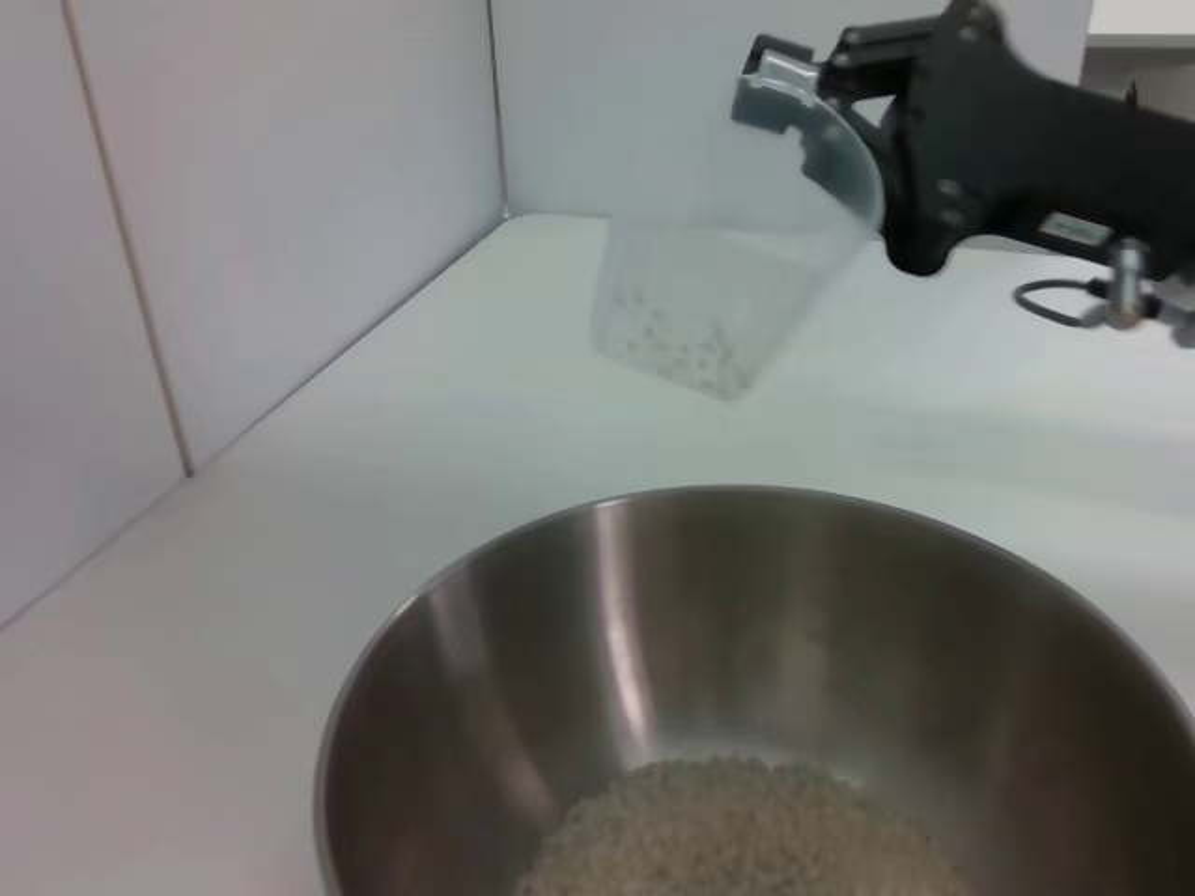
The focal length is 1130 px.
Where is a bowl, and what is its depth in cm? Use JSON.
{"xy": [747, 596], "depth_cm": 40.4}
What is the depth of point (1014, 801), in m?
0.352
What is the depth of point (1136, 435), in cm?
57.4
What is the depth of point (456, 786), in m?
0.355
